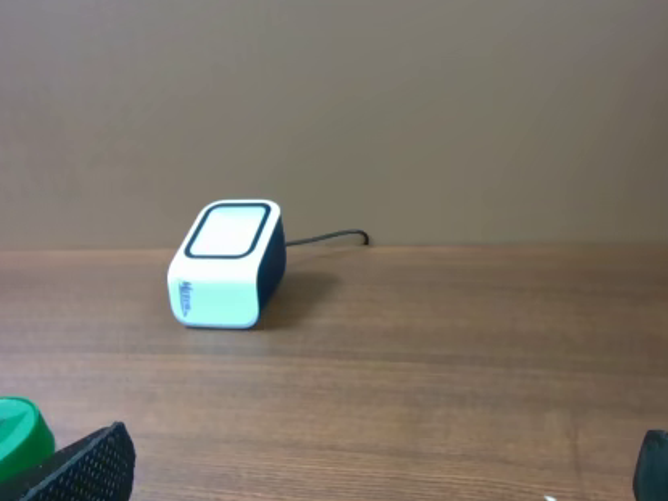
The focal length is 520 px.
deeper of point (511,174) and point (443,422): point (511,174)
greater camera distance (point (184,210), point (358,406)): point (184,210)
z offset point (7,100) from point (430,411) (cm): 30.9
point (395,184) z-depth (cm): 60.9
